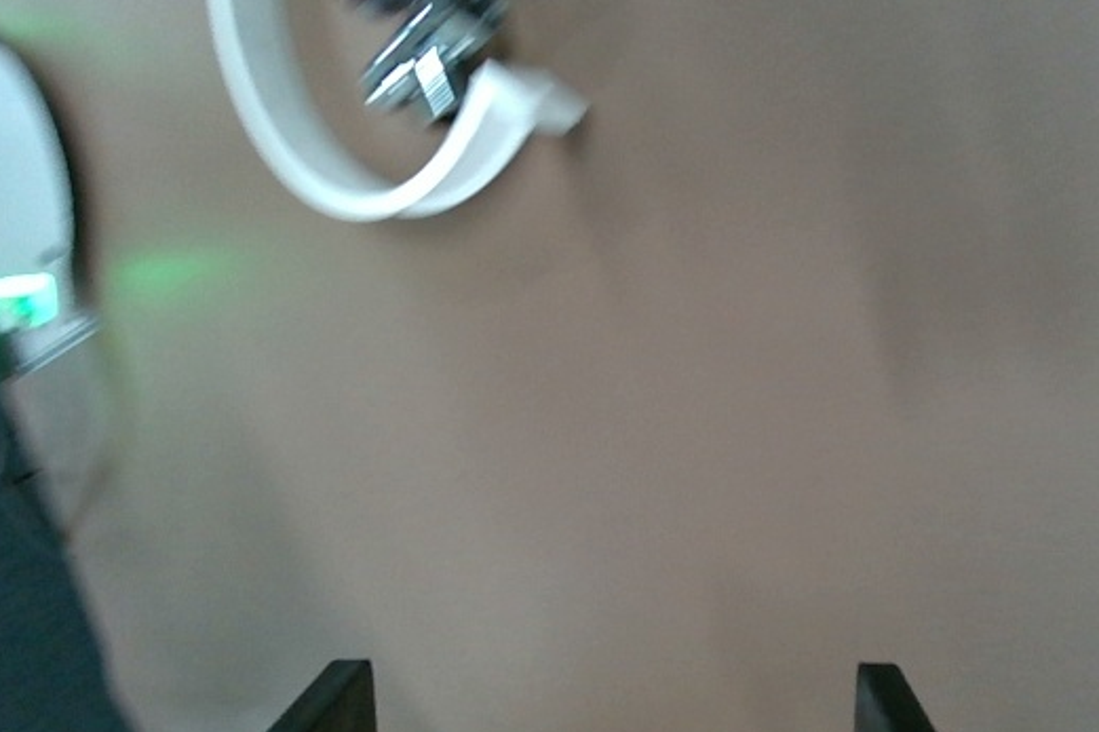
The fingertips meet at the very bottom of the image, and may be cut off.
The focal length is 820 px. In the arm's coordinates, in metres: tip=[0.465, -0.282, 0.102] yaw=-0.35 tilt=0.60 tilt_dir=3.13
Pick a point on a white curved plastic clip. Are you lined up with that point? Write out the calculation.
White curved plastic clip: pixel (513, 104)
Where the gripper would land if lowered straight down: (826, 515)
Gap right in the picture ≈ -0.098 m
Gap up in the picture ≈ 0.125 m
Picture right, in the arm's axes = (cos(yaw), sin(yaw)) = (cos(-0.35), sin(-0.35)) = (0.939, -0.343)
Picture up, in the arm's axes = (-sin(yaw), cos(yaw)) = (0.343, 0.939)
Move = gap right × picture right + gap up × picture up = -0.098 × (0.939, -0.343) + 0.125 × (0.343, 0.939) = (-0.049, 0.151) m
New position = tip + move = (0.465, -0.282) + (-0.049, 0.151) = (0.416, -0.131) m
Distance to move = √((-0.049)² + 0.151²) = 0.159 m
Lined up (within 0.02 m)? 0.159 ≥ 0.02, so no
